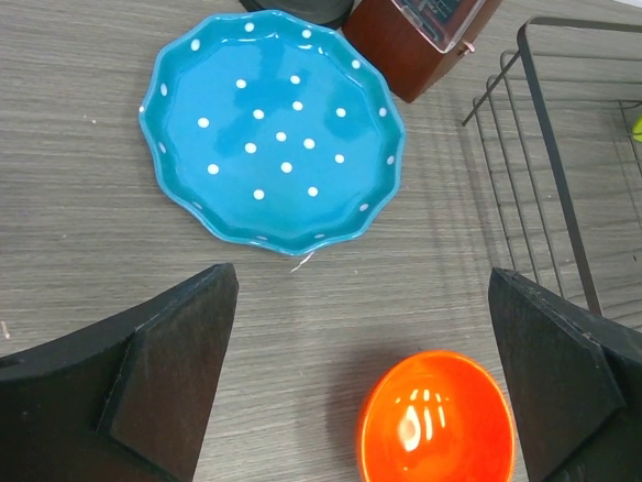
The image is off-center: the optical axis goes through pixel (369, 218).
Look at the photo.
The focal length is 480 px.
1. Output the position of the brown metronome minus the position of the fingertips, along camera axes x right, y down, z forward, in centimetres.
[4.3, -17.6, 22.5]
